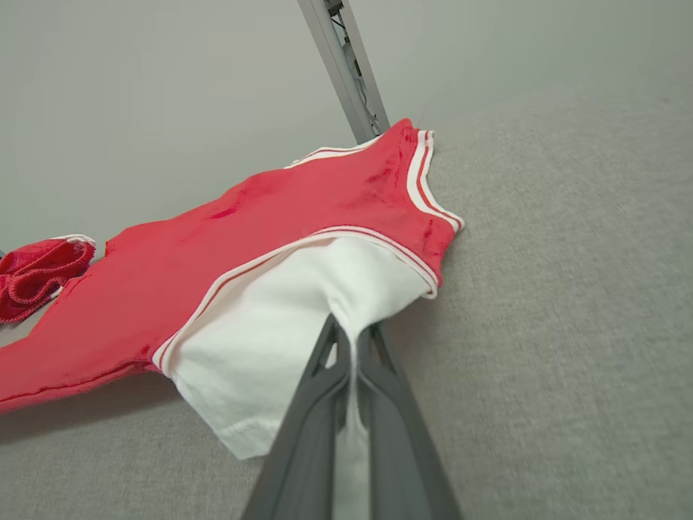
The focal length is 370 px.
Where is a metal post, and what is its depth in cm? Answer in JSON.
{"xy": [342, 59], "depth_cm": 60.4}
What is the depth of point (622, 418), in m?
0.130
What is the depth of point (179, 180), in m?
0.767
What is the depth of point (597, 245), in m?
0.185
